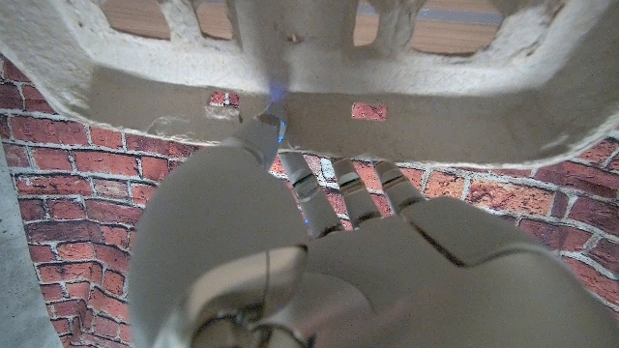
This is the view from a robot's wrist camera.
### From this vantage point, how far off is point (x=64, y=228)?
approx. 64.3cm

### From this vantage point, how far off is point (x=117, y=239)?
approx. 64.5cm

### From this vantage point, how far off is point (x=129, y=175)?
approx. 59.1cm

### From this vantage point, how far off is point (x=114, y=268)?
approx. 65.9cm

